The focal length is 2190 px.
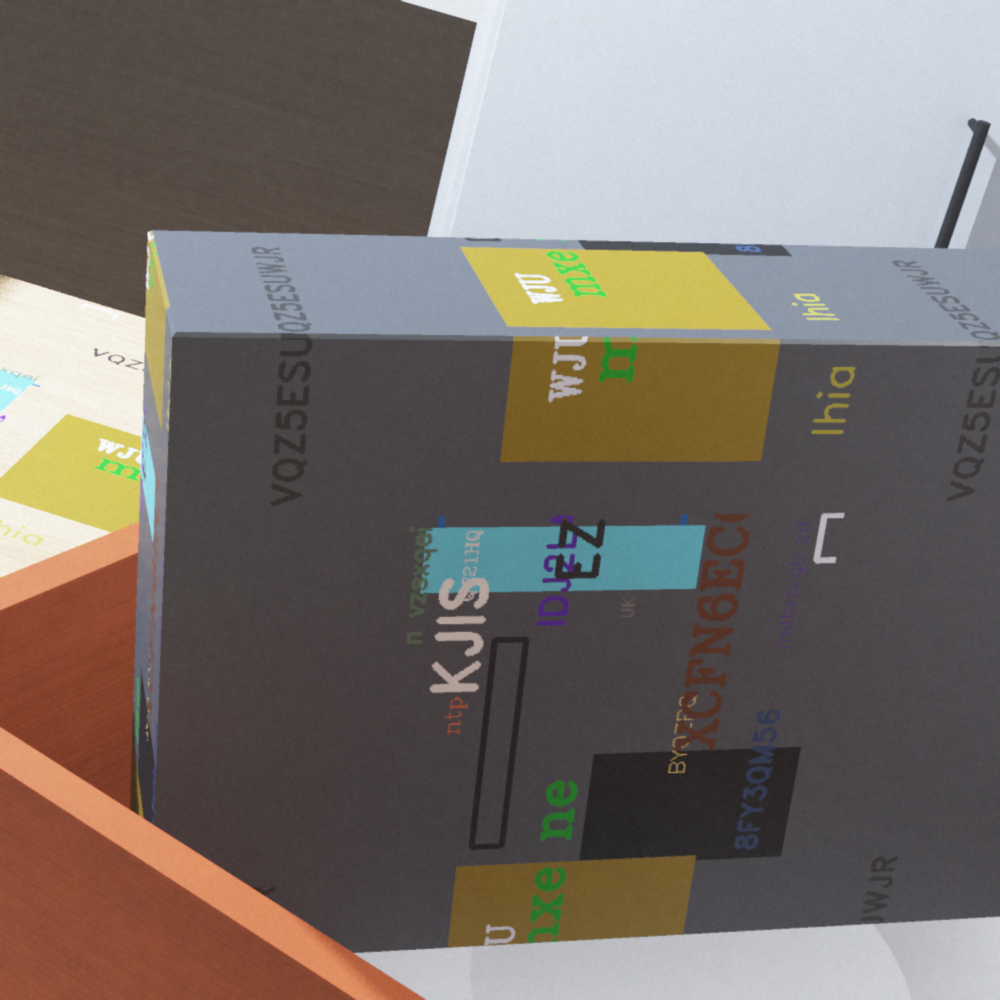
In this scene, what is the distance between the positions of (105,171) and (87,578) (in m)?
3.12

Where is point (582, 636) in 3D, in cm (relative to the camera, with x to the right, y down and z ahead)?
(1.8, 3.0, 48.4)

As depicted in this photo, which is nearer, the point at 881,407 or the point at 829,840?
the point at 881,407

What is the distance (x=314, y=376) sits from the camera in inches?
17.41

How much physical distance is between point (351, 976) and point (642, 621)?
0.344 ft

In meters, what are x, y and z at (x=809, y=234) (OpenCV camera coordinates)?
(0.256, -0.219, 1.811)

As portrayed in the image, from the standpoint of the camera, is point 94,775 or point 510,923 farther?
point 94,775

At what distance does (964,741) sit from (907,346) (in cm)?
10.6

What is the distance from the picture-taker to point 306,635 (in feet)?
1.54

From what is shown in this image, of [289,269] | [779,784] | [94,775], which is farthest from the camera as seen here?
[94,775]

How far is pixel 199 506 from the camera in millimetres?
449

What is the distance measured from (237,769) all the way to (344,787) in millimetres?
25

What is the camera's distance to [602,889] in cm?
51.6

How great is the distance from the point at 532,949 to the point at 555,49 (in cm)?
127.7

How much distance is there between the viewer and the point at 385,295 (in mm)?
463

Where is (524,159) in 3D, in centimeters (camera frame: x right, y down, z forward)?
(2.0, -27.6, 177.7)

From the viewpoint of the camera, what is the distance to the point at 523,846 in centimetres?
50.5

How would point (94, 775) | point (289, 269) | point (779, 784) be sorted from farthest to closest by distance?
point (94, 775) → point (779, 784) → point (289, 269)

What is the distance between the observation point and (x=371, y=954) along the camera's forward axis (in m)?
0.53

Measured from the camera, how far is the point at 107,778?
0.60 metres

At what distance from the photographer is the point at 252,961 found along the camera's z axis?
17.32 inches

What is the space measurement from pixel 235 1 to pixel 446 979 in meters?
4.33
